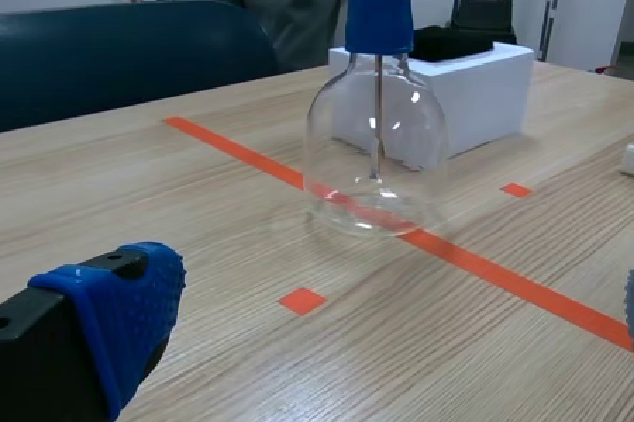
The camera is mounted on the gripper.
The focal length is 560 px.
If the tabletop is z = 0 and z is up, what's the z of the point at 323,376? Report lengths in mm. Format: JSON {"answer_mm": 0}
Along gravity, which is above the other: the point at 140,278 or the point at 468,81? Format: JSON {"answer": "point at 140,278"}
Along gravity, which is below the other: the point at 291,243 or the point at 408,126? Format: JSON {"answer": "point at 291,243"}
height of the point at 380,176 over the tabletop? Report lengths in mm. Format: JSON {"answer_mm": 49}
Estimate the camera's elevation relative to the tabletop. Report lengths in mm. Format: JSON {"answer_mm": 178}
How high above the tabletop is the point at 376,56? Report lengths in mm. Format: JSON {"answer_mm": 111}
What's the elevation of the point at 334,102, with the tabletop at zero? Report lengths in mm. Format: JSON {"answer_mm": 86}
